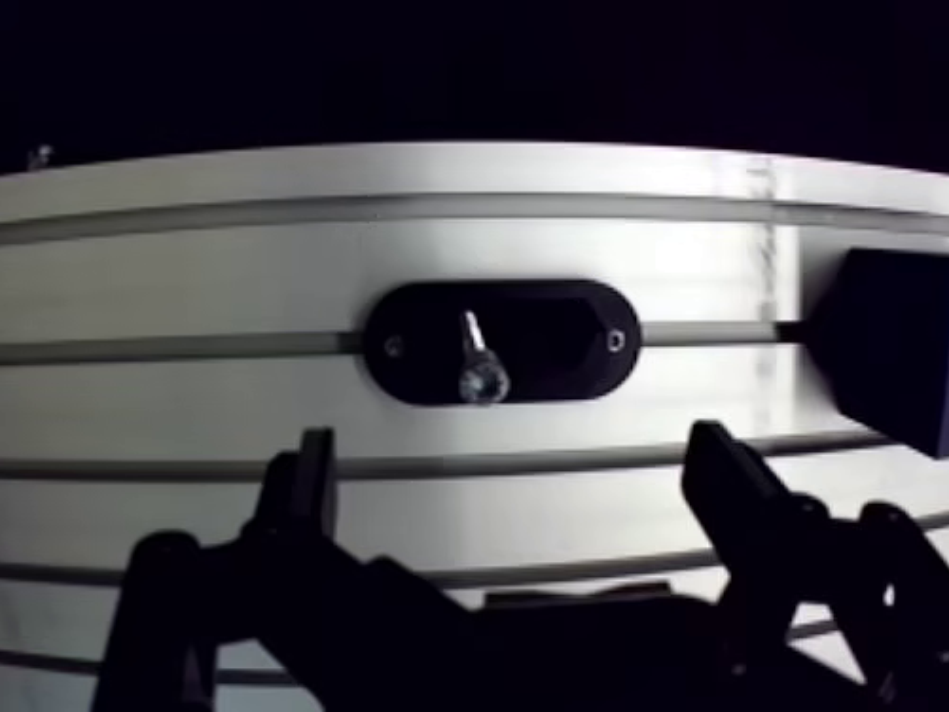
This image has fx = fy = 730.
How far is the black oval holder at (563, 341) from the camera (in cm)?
27.4
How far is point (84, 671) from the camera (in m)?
0.303
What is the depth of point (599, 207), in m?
0.269
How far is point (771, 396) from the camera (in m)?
0.277
